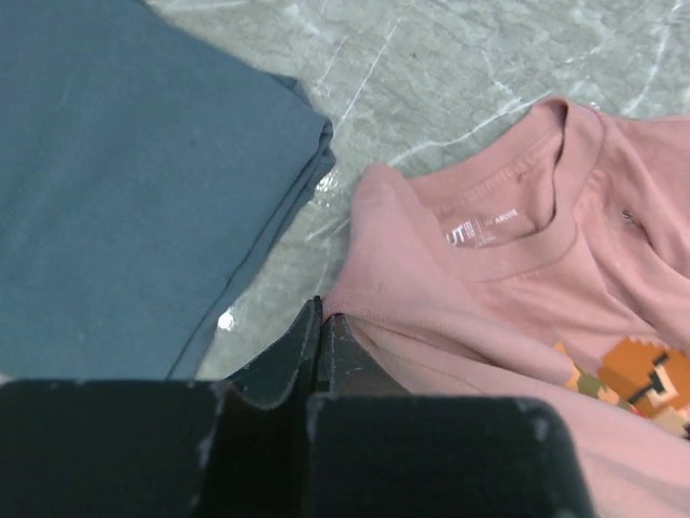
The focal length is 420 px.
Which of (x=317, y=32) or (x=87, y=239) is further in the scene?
(x=317, y=32)

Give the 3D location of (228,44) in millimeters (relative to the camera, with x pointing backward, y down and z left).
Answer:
(-242, -125, 67)

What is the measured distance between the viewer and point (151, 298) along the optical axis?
0.762 ft

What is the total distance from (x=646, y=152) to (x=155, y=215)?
0.298m

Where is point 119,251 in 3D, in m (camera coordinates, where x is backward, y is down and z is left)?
(-0.227, -0.005, 0.121)

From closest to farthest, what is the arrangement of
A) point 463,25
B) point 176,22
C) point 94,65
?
1. point 94,65
2. point 176,22
3. point 463,25

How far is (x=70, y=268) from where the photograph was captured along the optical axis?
22.3cm

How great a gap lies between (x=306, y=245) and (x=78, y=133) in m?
0.135

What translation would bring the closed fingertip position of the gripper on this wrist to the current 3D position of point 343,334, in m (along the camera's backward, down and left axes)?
(0.039, 0.001, -0.006)

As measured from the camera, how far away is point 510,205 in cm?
26.9

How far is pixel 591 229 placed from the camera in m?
0.270

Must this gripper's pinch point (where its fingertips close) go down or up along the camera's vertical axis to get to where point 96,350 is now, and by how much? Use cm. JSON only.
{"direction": "down", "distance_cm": 3.0}

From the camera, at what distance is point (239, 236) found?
0.776ft

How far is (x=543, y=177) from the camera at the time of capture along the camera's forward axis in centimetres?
26.5

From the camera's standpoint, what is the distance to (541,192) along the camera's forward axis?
264 mm

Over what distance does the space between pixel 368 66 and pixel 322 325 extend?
19.3 cm

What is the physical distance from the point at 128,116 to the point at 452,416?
23.6 cm

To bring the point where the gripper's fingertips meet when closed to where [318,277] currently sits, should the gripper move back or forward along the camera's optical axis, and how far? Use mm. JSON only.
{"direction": "forward", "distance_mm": 116}

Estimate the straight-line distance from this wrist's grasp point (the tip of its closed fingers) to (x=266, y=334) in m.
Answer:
0.126

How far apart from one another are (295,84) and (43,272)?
0.554 ft

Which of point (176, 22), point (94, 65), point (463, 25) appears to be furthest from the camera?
point (463, 25)

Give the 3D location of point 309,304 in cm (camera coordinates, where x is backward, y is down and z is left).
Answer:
(-14.2, 1.4, 1.1)

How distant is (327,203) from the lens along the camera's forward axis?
261mm

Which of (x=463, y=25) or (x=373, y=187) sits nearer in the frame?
(x=373, y=187)

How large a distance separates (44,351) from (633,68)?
1.310ft

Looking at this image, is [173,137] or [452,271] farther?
[452,271]

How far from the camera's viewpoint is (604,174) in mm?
267
